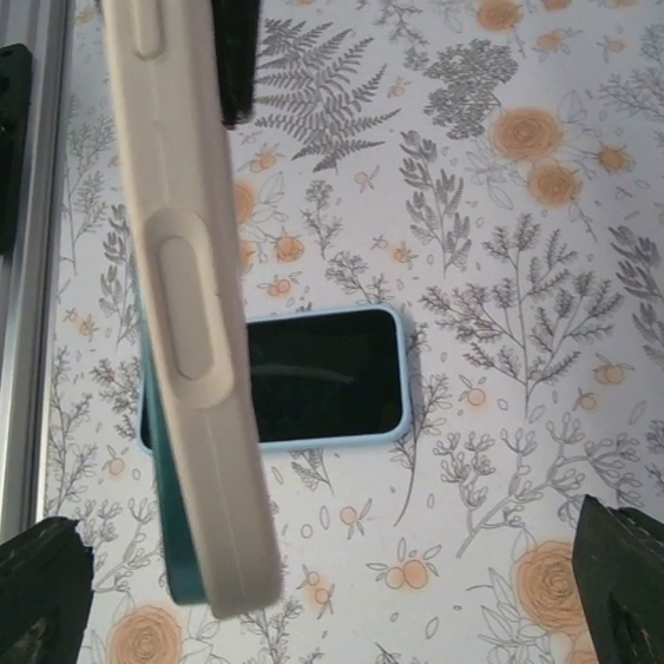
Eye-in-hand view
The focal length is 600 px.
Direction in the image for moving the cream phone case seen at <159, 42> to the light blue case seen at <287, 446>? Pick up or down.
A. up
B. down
B
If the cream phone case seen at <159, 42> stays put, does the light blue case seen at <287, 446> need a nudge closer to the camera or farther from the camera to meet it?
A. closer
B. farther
A
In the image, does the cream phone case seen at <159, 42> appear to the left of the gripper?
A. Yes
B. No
A
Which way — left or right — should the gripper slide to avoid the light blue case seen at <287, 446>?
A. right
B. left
A
